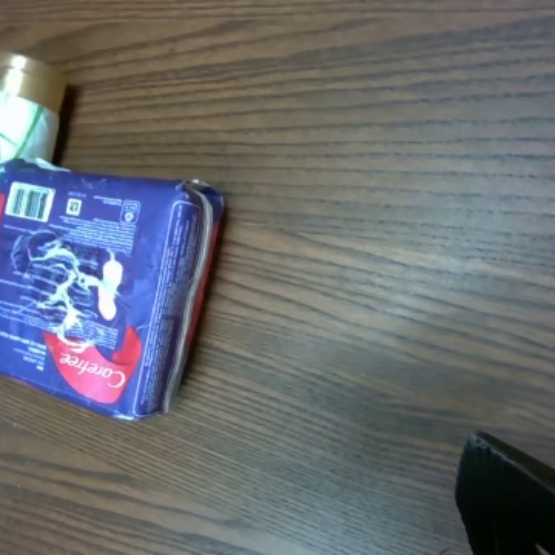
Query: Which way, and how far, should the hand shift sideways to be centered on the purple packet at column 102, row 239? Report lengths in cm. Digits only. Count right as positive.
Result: -5.7
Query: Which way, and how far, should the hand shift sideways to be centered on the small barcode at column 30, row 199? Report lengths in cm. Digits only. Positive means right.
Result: -10.1
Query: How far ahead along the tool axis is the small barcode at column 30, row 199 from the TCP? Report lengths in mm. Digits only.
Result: 193
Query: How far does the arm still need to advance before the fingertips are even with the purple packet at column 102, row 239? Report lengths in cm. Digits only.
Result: 16.7
